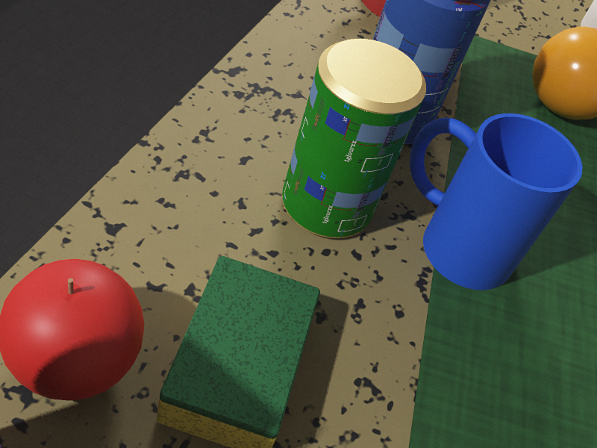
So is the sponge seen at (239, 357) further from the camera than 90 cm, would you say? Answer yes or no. No
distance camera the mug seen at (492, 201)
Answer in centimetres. Roughly 44.5 cm
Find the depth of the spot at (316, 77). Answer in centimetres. Roughly 43.7 cm
